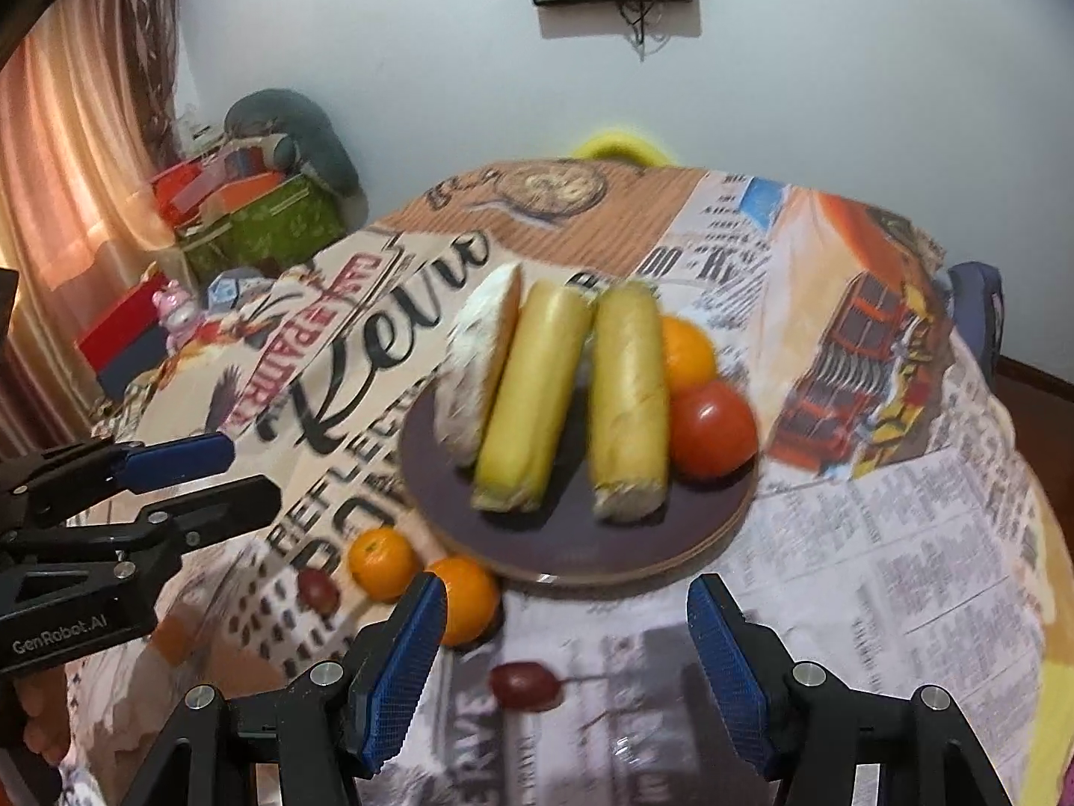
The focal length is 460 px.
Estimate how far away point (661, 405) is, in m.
0.200
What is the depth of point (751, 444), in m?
0.206
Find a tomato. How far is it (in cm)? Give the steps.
Pixel: (712, 425)
Edge pixels: (694, 388), (726, 474)
Span in pixels = sqrt((726 - 694)^2 + (474 - 388)^2) = 92 px
Physical span ≈ 4.3 cm
Distance from the camera = focal length * physical span / span in pixels = 460 * 4.3 / 92 = 21.5 cm
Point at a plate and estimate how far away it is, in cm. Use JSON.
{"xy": [563, 546], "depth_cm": 20.4}
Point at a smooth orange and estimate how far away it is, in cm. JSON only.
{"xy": [691, 367], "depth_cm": 23.6}
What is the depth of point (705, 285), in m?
0.347
